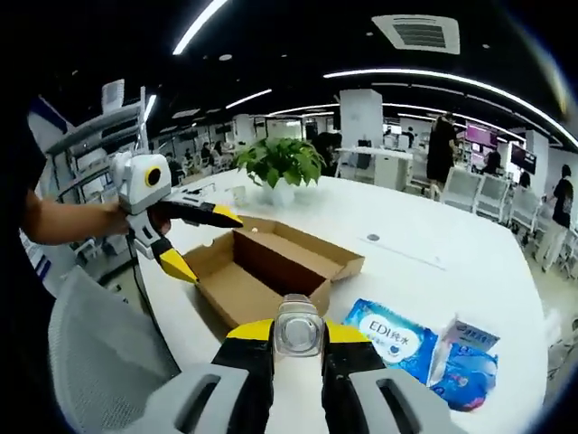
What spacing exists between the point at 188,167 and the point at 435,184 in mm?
6182

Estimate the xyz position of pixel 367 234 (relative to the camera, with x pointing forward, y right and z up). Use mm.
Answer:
(584, 222, -8)

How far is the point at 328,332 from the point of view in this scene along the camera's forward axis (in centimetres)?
9.1

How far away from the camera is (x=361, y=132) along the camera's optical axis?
4860mm

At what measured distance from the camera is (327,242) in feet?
1.571

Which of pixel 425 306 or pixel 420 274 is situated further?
pixel 420 274

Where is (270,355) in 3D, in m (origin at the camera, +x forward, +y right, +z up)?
(0.068, -0.011, -0.052)

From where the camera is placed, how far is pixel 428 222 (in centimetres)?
63.1

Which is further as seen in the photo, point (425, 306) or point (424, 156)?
point (424, 156)

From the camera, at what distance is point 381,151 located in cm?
311.9

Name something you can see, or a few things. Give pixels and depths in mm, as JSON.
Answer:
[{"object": "box", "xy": [264, 274], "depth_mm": 428}]

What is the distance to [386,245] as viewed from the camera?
1.725 ft

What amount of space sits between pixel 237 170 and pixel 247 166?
1172mm

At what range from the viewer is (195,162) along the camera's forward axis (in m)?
5.211

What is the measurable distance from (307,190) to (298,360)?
0.875 metres

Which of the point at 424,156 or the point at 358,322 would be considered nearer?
the point at 358,322

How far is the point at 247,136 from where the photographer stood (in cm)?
574.4

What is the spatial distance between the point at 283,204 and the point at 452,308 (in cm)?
73.6
